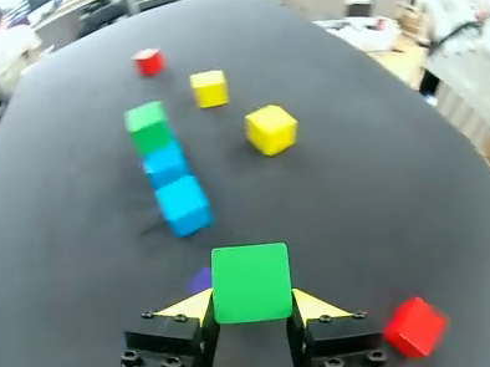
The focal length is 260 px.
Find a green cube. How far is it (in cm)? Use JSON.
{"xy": [251, 283], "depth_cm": 10.0}
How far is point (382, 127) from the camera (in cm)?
26.6
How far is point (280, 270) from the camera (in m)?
0.102
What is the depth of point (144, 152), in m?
0.209
